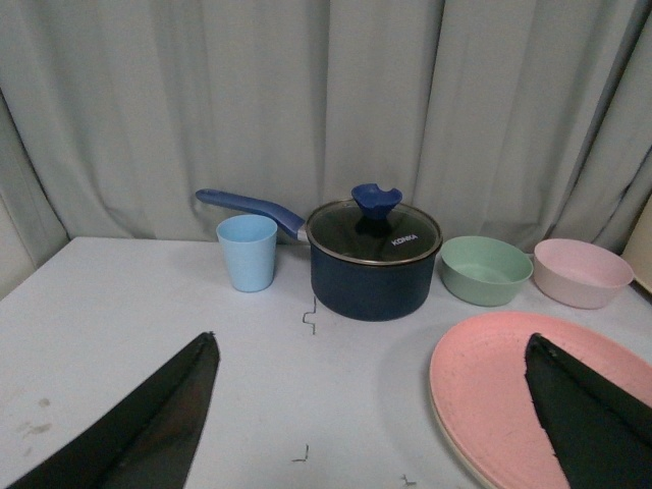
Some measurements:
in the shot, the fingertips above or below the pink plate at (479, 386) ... above
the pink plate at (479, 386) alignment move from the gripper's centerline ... right: 144 mm / down: 250 mm
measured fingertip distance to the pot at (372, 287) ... 365 mm
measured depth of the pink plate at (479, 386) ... 403 mm
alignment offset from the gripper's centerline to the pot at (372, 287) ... right: 45 mm / down: 199 mm
